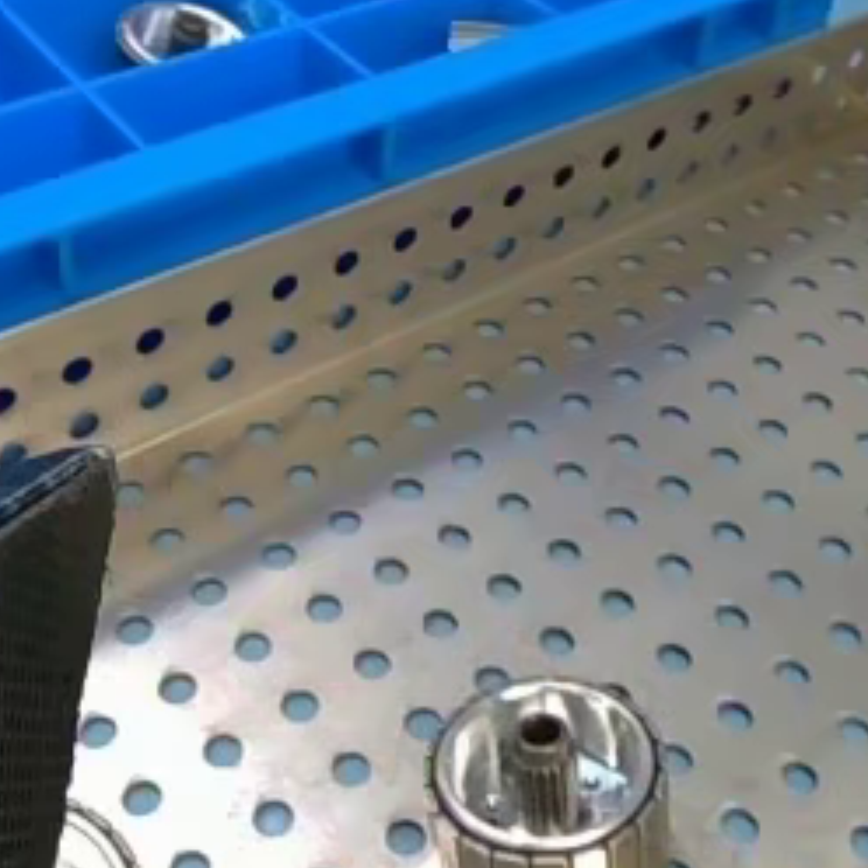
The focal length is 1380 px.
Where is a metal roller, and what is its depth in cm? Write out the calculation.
Pixel: (547, 785)
Opposite edges: (432, 817), (666, 817)
Size in pixels = 666 - 432 = 234 px
Physical size ≈ 3.3 cm
Distance from the camera = focal length · physical size / size in pixels = 1380 · 3.3 / 234 = 19.5 cm
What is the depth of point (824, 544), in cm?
27.1
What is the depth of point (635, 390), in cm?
29.8
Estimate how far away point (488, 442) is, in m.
0.283
